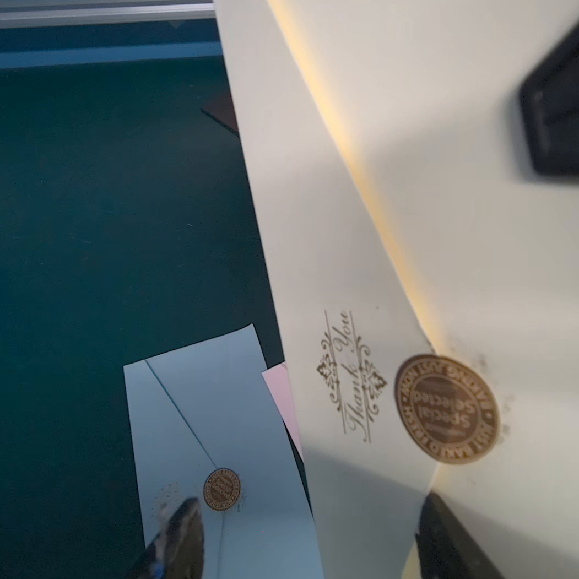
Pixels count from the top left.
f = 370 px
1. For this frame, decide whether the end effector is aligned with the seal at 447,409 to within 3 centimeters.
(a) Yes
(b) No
(b) No
